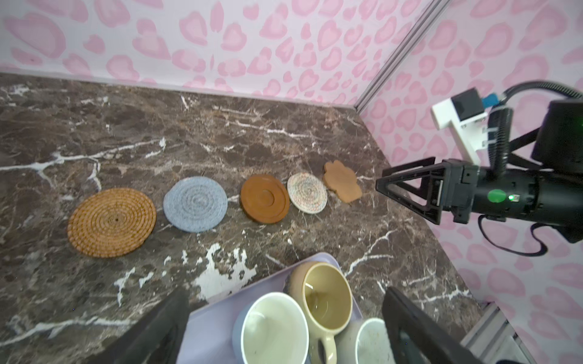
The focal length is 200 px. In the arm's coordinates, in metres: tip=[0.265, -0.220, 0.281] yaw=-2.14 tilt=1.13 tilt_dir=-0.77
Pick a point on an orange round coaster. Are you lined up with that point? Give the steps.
Orange round coaster: pixel (112, 222)
Where the gripper would land if lowered straight down: (209, 328)
Offset right in the picture ≈ -0.169 m
Offset up in the picture ≈ 0.126 m
Picture right, in the arm's axes = (cos(yaw), sin(yaw)) = (cos(-2.14), sin(-2.14)) = (-0.539, -0.842)
Picture up, in the arm's axes = (-sin(yaw), cos(yaw)) = (0.842, -0.539)
Move = offset right × picture right + offset up × picture up = -0.169 × (-0.539, -0.842) + 0.126 × (0.842, -0.539) = (0.197, 0.074) m
Goal = tip + move = (0.265, -0.220) + (0.197, 0.074) = (0.462, -0.146) m
Length of the move = √(0.197² + 0.074²) = 0.210 m
Lined up (within 0.02 m)? 0.210 ≥ 0.02, so no
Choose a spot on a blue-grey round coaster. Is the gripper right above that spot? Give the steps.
Blue-grey round coaster: pixel (196, 204)
Where the gripper would land if lowered straight down: (209, 328)
Offset right in the picture ≈ -0.060 m
Offset up in the picture ≈ 0.177 m
Picture right, in the arm's axes = (cos(yaw), sin(yaw)) = (cos(-2.14), sin(-2.14)) = (-0.539, -0.842)
Picture up, in the arm's axes = (-sin(yaw), cos(yaw)) = (0.842, -0.539)
Move = offset right × picture right + offset up × picture up = -0.060 × (-0.539, -0.842) + 0.177 × (0.842, -0.539) = (0.181, -0.045) m
Goal = tip + move = (0.265, -0.220) + (0.181, -0.045) = (0.446, -0.265) m
Length of the move = √(0.181² + (-0.045)²) = 0.187 m
Lined up (within 0.02 m)? 0.187 ≥ 0.02, so no
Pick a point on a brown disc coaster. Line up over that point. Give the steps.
Brown disc coaster: pixel (264, 199)
Where the gripper would land if lowered straight down: (209, 328)
Offset right in the picture ≈ 0.069 m
Offset up in the picture ≈ 0.215 m
Picture right, in the arm's axes = (cos(yaw), sin(yaw)) = (cos(-2.14), sin(-2.14)) = (-0.539, -0.842)
Picture up, in the arm's axes = (-sin(yaw), cos(yaw)) = (0.842, -0.539)
Move = offset right × picture right + offset up × picture up = 0.069 × (-0.539, -0.842) + 0.215 × (0.842, -0.539) = (0.144, -0.174) m
Goal = tip + move = (0.265, -0.220) + (0.144, -0.174) = (0.409, -0.394) m
Length of the move = √(0.144² + (-0.174)²) = 0.226 m
Already lined up (within 0.02 m)? 0.226 ≥ 0.02, so no
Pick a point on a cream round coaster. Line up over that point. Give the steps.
Cream round coaster: pixel (307, 193)
Where the gripper would land if lowered straight down: (209, 328)
Offset right in the picture ≈ 0.174 m
Offset up in the picture ≈ 0.253 m
Picture right, in the arm's axes = (cos(yaw), sin(yaw)) = (cos(-2.14), sin(-2.14)) = (-0.539, -0.842)
Picture up, in the arm's axes = (-sin(yaw), cos(yaw)) = (0.842, -0.539)
Move = offset right × picture right + offset up × picture up = 0.174 × (-0.539, -0.842) + 0.253 × (0.842, -0.539) = (0.119, -0.283) m
Goal = tip + move = (0.265, -0.220) + (0.119, -0.283) = (0.384, -0.503) m
Length of the move = √(0.119² + (-0.283)²) = 0.307 m
Already lined up (within 0.02 m)? 0.307 ≥ 0.02, so no
